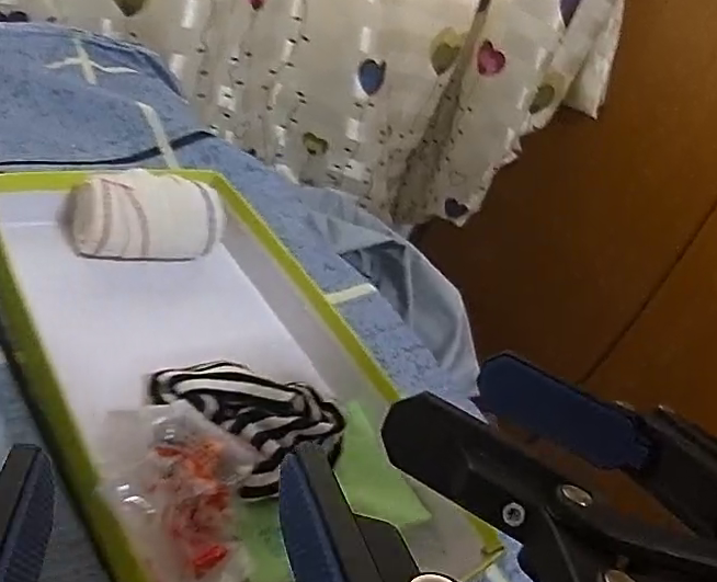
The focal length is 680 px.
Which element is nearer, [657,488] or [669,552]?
[669,552]

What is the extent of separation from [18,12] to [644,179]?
2.737ft

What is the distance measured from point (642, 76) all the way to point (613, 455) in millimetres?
859

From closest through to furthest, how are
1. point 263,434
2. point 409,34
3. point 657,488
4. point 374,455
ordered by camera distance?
point 657,488
point 263,434
point 374,455
point 409,34

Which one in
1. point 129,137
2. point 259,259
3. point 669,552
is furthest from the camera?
point 129,137

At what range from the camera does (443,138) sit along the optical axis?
1002 mm

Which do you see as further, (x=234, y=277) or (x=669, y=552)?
(x=234, y=277)

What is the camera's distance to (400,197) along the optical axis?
1055 mm

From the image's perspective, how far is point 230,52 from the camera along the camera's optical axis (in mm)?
711

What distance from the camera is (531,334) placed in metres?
1.078

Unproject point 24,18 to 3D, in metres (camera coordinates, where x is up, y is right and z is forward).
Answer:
(0.254, -0.289, 0.521)

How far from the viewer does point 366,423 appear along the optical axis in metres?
0.332

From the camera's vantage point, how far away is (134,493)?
0.745 feet

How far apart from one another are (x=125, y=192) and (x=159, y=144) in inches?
5.12

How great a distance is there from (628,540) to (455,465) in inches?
1.75

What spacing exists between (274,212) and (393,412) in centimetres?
31.6

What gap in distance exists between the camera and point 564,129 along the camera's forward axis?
982mm

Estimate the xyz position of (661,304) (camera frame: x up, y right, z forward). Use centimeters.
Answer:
(-1.8, 45.6, 92.8)

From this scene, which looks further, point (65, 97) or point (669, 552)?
point (65, 97)

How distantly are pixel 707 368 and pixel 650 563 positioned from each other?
0.897 metres

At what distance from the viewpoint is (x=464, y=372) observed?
2.792ft

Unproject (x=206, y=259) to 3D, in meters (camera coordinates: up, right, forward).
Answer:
(0.019, -0.090, 0.392)

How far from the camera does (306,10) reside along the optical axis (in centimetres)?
75.7
